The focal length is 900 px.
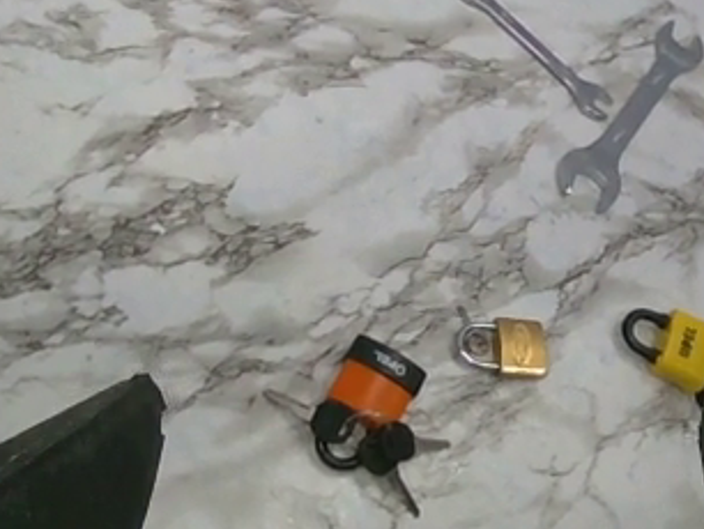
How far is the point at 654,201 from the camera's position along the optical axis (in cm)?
64.7

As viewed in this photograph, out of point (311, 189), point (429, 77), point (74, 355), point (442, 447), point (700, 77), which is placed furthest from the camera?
point (700, 77)

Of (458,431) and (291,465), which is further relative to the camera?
(458,431)

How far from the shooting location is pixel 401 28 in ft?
2.124

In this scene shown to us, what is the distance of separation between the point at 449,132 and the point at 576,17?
178 millimetres

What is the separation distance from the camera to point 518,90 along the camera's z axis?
0.654 meters

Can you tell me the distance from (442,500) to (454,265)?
150mm

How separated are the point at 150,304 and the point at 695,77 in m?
0.481

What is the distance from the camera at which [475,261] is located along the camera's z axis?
580 mm

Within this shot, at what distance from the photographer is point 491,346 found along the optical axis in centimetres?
55.3

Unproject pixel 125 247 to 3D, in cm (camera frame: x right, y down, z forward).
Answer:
(-12.3, -0.9, 51.8)

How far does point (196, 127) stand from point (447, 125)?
6.66 inches

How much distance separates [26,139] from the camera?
0.530 meters

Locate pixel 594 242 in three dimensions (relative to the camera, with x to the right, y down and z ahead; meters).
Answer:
(0.169, -0.015, 0.614)

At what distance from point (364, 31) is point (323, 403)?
279 mm

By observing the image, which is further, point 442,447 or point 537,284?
point 537,284

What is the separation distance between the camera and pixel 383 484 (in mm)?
499

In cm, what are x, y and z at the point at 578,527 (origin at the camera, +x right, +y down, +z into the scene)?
(13.4, 15.6, 51.8)

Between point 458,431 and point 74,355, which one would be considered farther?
point 458,431

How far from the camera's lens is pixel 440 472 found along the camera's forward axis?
51.0cm

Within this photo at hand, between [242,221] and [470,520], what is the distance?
218mm

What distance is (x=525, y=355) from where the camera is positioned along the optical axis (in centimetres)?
54.6

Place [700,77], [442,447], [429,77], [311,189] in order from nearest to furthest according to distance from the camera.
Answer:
[442,447] < [311,189] < [429,77] < [700,77]
